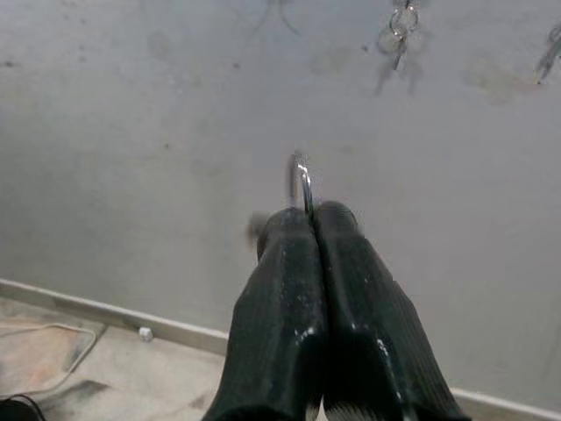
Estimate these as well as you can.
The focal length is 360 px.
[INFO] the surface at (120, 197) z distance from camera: 89 centimetres
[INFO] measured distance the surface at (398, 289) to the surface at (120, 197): 93 centimetres
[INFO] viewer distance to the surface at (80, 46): 79 centimetres
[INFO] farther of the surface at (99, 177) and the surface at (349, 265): The surface at (99, 177)
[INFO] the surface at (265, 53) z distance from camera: 65 centimetres
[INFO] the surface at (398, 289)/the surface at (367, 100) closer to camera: The surface at (398, 289)
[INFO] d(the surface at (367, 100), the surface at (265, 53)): 21 centimetres
